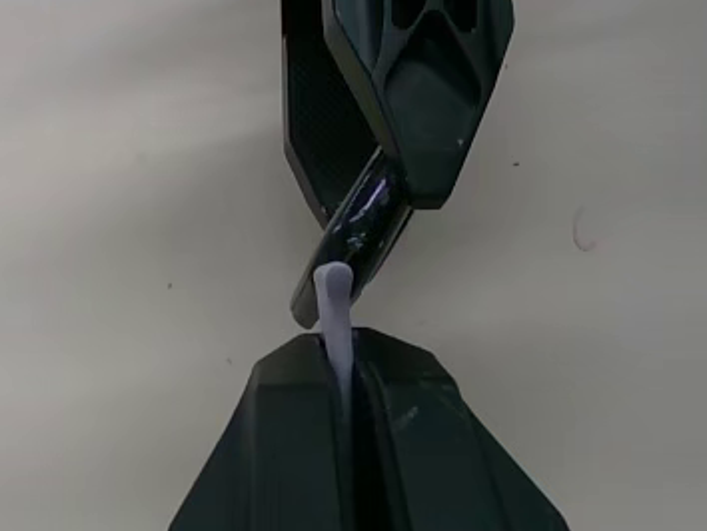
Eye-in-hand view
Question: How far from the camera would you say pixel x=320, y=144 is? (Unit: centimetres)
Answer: Estimated at 15.7 centimetres.

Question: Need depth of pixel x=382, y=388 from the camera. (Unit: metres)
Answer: Maybe 0.078 metres.

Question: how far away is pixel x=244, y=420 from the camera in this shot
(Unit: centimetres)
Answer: I'd estimate 7.4 centimetres.

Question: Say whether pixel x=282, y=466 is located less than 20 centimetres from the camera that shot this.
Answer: Yes

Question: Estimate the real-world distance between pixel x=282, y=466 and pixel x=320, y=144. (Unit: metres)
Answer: ~0.099 metres

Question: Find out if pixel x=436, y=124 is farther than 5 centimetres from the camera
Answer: Yes

